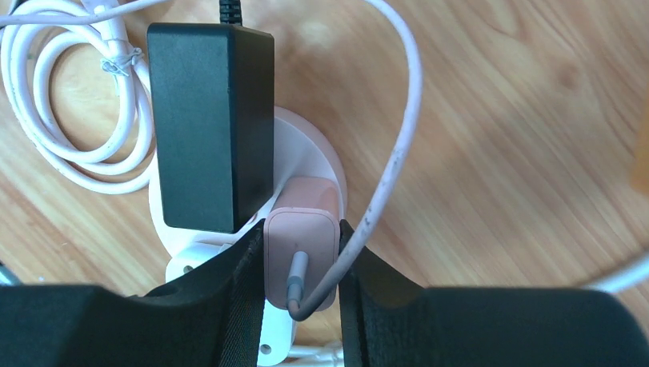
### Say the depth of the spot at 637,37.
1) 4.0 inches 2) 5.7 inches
2

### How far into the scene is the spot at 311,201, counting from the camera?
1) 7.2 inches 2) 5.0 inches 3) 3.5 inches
2

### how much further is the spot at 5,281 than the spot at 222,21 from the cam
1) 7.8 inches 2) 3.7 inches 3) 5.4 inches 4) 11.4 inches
3

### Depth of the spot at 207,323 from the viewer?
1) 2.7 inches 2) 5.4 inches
1

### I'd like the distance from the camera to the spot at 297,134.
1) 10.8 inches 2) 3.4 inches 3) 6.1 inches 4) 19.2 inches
3

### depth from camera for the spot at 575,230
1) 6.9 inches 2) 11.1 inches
1

